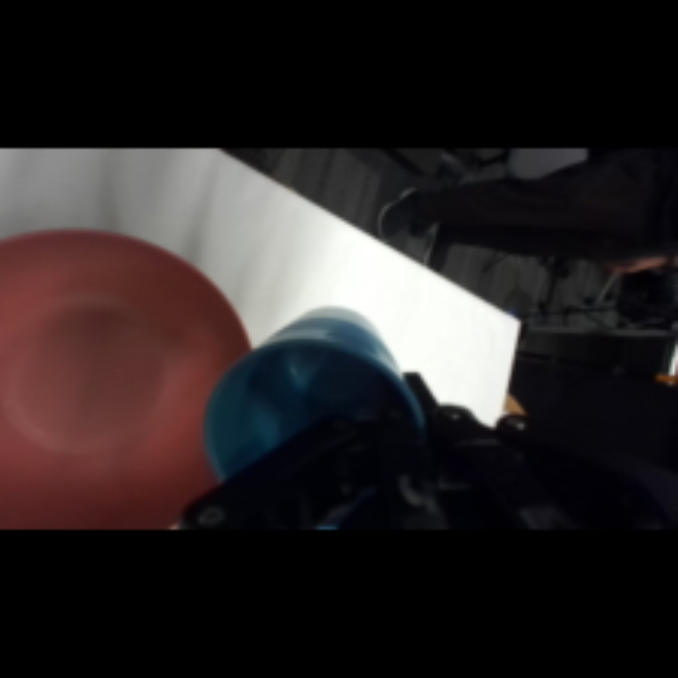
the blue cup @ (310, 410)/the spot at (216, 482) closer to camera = the blue cup @ (310, 410)
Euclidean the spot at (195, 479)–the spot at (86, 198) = 0.19 m
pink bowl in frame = Y
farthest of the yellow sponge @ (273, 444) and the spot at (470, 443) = not found
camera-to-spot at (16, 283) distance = 0.19 m
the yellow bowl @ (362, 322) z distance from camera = yellow bowl not visible
